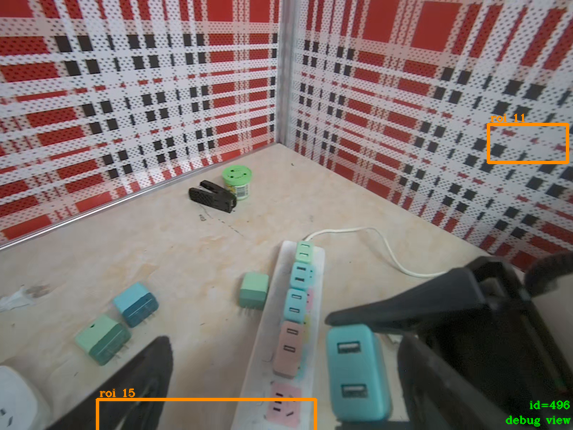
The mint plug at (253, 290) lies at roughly 0.362m from the camera.
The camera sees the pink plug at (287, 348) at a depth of 0.262m.
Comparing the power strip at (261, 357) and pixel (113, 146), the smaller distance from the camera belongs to the power strip at (261, 357).
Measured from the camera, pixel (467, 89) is 0.472m away.
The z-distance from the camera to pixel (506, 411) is 0.112m.
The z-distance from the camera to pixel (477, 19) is 0.424m.
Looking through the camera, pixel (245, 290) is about 0.362m away.
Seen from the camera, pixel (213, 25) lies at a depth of 0.541m.
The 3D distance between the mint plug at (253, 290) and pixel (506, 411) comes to 0.293m.
